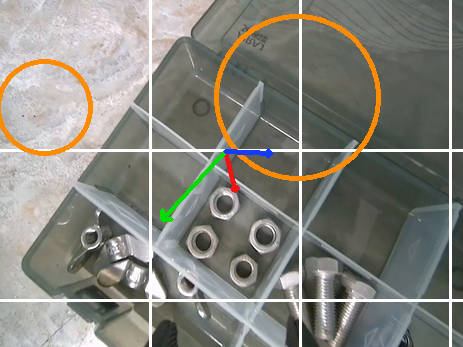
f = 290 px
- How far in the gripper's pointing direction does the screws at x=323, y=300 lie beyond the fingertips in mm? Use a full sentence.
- The gripper's remaining advance to be level with the screws at x=323, y=300 is 80 mm.
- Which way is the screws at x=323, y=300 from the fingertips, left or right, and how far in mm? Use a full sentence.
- Centering the tool tip on the screws at x=323, y=300 calls for a sideways translation of 68 mm to the right.
